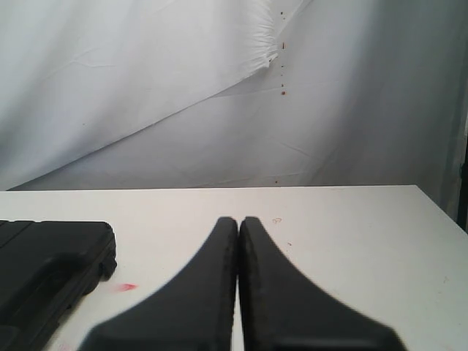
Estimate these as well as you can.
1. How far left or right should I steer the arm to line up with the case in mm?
left 212 millimeters
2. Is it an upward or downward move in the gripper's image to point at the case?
down
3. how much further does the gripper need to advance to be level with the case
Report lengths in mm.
245 millimeters
